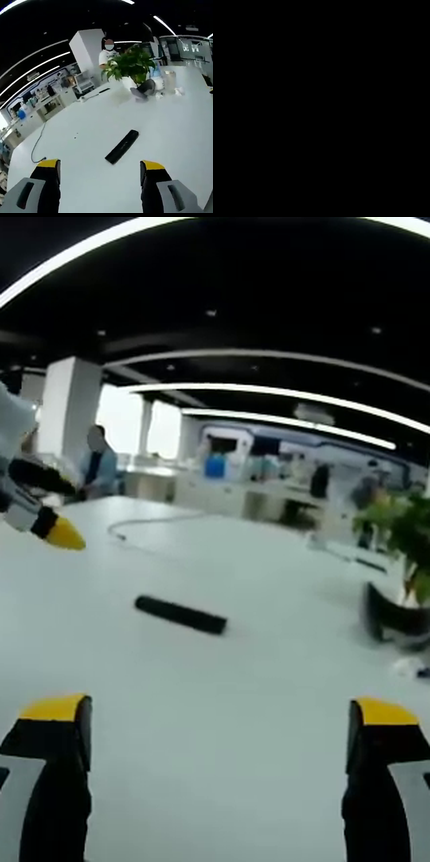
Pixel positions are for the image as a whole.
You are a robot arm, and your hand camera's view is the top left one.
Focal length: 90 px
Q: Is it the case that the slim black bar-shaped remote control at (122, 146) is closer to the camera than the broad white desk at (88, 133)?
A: Yes
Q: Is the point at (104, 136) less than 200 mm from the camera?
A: No
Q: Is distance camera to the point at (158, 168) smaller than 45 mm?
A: No
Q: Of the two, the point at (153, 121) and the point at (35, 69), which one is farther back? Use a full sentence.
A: Ranking the point at (153, 121) and the point at (35, 69) by depth, the farther comes out as the point at (35, 69).
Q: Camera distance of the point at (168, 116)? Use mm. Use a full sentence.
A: Along the camera's viewing axis, the point at (168, 116) is 338 mm out.
